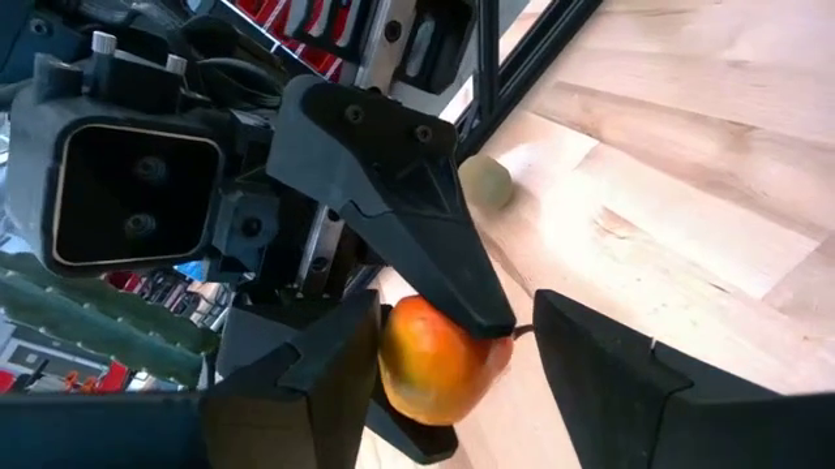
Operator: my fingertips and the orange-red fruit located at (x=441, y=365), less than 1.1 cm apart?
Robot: nope
